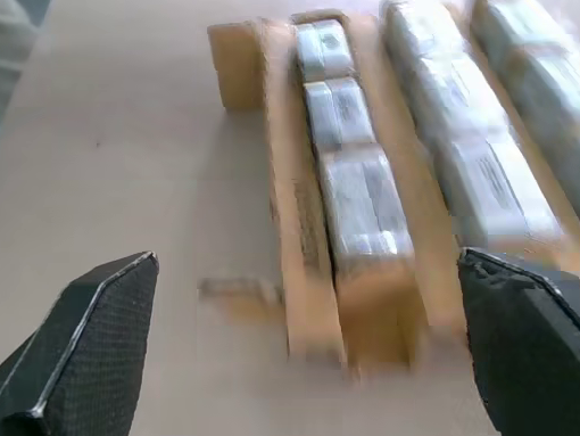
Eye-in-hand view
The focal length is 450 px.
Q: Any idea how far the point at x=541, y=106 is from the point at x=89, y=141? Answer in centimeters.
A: 21.7
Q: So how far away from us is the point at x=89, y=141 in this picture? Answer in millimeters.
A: 241
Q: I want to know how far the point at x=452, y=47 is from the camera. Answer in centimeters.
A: 20.4
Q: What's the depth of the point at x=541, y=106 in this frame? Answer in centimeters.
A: 18.1
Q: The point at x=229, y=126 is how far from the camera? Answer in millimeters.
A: 241
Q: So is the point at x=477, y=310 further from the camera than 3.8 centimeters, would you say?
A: Yes
